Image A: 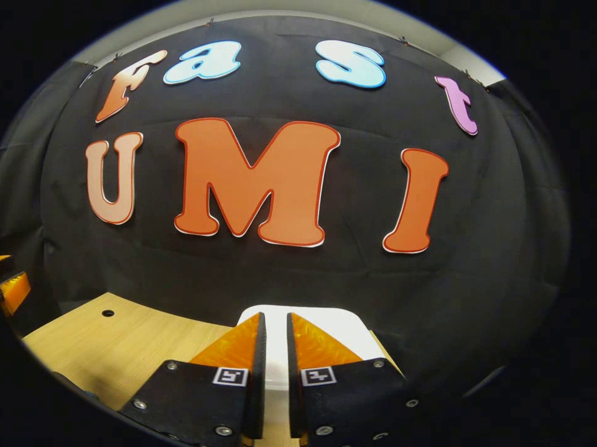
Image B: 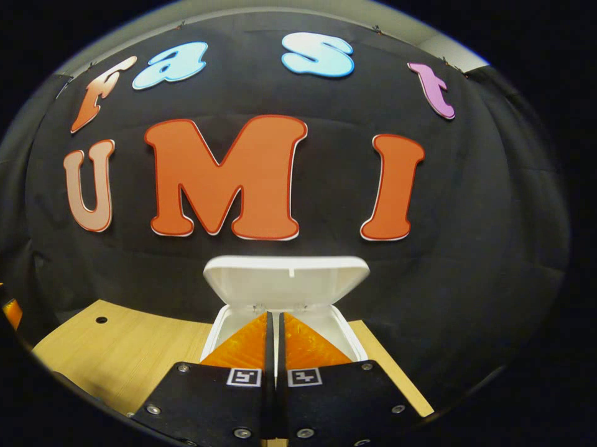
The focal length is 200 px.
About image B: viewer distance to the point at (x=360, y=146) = 41 cm
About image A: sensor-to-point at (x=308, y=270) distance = 48 cm
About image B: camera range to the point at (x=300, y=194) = 42 cm
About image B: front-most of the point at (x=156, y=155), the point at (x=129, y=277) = the point at (x=156, y=155)
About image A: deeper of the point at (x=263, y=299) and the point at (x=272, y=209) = the point at (x=263, y=299)
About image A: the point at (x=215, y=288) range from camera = 49 cm
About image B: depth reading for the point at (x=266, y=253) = 46 cm
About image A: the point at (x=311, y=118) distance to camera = 37 cm
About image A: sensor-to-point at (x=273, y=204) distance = 41 cm
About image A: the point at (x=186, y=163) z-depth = 37 cm
